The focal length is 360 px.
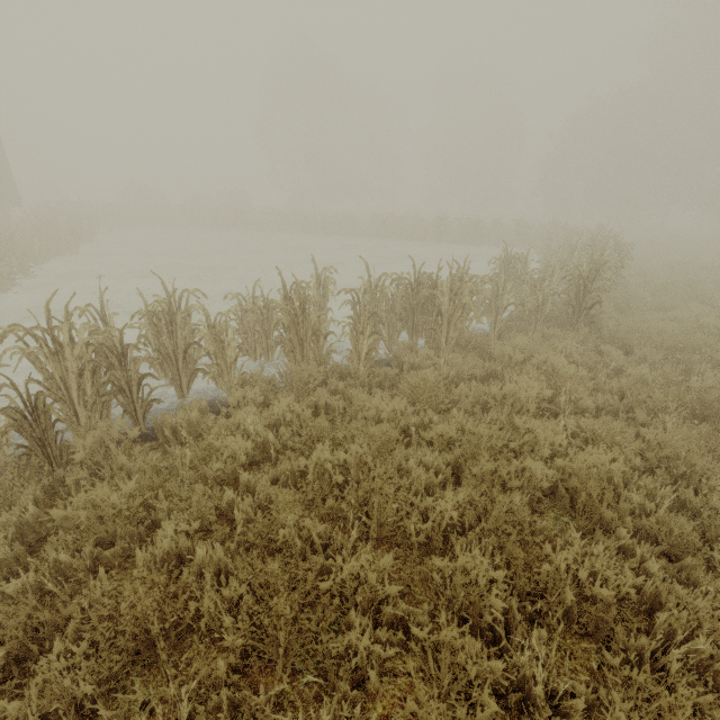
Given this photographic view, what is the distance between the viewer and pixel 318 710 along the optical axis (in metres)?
2.40

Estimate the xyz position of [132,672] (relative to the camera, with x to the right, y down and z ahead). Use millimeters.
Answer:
(-1623, 2224, 2564)

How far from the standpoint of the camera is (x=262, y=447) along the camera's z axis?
4586 mm

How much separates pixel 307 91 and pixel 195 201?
1744 centimetres

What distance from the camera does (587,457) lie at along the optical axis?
12.9 feet

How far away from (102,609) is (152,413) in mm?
3527

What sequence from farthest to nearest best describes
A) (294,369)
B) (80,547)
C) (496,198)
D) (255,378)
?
(496,198) > (255,378) > (294,369) > (80,547)

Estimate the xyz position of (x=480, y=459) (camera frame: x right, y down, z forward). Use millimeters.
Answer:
(1353, 1114, 4027)

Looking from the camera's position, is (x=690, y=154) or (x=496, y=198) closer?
(x=690, y=154)

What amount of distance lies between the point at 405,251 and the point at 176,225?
71.8ft

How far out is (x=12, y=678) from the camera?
8.23 ft

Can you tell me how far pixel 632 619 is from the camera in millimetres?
2715

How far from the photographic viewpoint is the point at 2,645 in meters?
2.57

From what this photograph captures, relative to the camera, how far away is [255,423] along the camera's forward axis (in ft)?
15.1

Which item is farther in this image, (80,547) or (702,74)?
(702,74)

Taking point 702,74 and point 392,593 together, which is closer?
point 392,593

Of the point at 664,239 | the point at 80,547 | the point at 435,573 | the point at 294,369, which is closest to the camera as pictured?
the point at 435,573

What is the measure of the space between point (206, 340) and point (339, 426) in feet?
8.80

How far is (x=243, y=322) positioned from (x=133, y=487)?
4335 mm

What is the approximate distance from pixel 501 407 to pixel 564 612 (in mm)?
2919

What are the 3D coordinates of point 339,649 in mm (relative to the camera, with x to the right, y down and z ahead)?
(-141, 1963, 2439)

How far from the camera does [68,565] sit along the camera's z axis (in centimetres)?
306
